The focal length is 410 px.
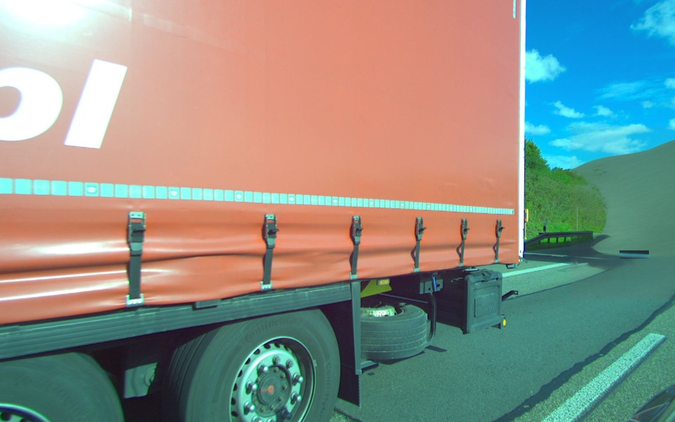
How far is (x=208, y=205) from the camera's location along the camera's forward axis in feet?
7.14

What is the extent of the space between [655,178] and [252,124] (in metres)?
17.1

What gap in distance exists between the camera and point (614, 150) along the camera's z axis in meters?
14.4

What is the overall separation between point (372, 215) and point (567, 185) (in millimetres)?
51322

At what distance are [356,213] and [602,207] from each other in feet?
45.6

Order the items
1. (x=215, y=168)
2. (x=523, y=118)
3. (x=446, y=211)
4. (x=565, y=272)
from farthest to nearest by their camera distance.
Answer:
(x=565, y=272), (x=523, y=118), (x=446, y=211), (x=215, y=168)

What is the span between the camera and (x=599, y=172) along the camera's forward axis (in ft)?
46.8

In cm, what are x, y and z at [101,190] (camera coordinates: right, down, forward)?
(-115, -10, 192)

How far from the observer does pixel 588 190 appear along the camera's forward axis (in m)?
14.8

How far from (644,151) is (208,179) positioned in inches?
609

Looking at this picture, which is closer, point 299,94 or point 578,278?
point 299,94

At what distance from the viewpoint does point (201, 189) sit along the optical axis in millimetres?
2013

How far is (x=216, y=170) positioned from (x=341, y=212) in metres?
1.06

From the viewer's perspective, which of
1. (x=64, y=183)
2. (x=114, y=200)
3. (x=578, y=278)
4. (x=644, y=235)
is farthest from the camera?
(x=644, y=235)

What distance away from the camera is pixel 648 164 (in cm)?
1339

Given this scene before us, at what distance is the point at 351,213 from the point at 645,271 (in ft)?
41.0

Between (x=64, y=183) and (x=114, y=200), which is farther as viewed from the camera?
(x=114, y=200)

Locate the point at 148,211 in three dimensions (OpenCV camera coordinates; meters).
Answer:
(-0.99, 0.00, 2.08)

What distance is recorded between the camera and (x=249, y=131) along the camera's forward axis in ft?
6.64

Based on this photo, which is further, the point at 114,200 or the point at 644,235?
the point at 644,235

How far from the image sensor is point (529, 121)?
4.40 metres

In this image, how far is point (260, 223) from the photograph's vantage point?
2070mm

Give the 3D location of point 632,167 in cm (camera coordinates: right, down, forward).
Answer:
(928, -133, 1367)
